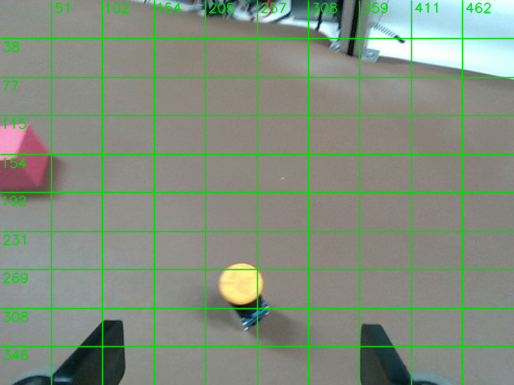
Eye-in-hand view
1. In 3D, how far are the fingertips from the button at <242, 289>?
17.9cm
